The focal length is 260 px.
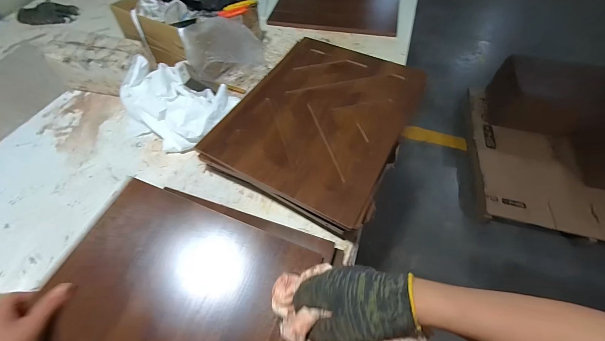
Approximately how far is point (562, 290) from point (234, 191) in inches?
63.69

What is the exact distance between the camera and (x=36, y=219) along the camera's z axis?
509 millimetres

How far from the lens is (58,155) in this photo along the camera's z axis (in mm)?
587

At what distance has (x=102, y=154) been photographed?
23.28 inches

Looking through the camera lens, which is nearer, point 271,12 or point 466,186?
point 271,12

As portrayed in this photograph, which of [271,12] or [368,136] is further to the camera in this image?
[271,12]

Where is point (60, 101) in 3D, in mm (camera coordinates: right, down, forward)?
(-633, -180, 682)

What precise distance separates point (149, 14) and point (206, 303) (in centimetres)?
78.5

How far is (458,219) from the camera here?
1.404 meters

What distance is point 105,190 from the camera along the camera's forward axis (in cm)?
54.4

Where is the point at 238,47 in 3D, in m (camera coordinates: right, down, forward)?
(-0.162, -0.310, 0.660)

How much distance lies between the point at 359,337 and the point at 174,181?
448mm

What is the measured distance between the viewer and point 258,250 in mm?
387

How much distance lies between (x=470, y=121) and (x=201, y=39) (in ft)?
5.637

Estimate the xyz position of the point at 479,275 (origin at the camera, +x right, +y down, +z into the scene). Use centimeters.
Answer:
(91.3, 53.9, 134.4)

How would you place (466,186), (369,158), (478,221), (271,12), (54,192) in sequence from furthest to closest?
(466,186) > (478,221) > (271,12) > (54,192) > (369,158)

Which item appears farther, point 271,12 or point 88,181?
point 271,12

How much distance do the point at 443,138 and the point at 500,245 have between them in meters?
0.748

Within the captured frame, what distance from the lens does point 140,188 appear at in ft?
1.334

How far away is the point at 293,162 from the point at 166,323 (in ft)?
0.980

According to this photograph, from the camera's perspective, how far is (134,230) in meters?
0.381

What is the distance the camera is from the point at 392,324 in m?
0.257

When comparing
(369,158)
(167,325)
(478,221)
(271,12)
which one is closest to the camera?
(167,325)
